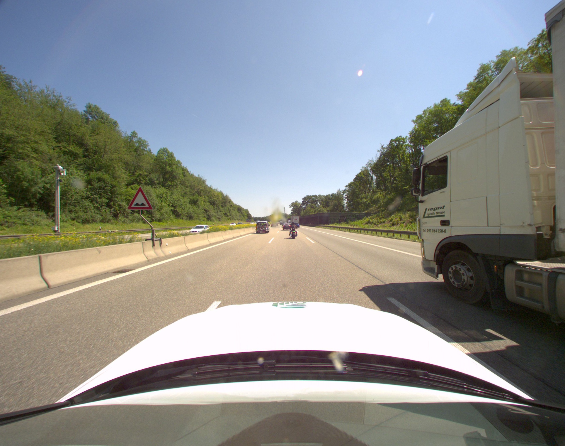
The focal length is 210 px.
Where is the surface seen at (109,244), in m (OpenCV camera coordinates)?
(-6.07, 0.75, 7.25)

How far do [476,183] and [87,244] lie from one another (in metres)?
10.8

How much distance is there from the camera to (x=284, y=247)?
13731 millimetres

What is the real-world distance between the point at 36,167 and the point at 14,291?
42.0m

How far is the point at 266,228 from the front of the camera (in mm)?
30350

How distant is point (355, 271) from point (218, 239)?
45.4 feet

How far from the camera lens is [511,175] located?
9.96 ft

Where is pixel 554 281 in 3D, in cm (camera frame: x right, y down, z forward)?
(337, 74, 266)

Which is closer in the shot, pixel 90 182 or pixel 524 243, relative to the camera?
pixel 524 243

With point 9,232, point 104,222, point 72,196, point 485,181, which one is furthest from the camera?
point 104,222

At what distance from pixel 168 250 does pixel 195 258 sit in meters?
1.80

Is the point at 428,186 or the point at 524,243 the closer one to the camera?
the point at 524,243

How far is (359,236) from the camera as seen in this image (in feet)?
74.1

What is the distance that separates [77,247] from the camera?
6569mm

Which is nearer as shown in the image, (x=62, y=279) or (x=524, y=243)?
(x=524, y=243)

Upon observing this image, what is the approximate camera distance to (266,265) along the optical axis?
772 cm

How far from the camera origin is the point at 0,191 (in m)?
26.1

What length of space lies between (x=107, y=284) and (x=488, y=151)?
8.70m

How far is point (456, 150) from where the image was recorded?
13.4ft

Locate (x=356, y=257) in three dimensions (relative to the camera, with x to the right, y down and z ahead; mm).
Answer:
(3066, 1554, 9239)

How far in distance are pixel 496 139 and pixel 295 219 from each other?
2913 inches

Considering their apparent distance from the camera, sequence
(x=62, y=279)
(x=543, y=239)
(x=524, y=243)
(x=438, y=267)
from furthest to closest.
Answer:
1. (x=62, y=279)
2. (x=438, y=267)
3. (x=524, y=243)
4. (x=543, y=239)

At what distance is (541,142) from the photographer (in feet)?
8.77
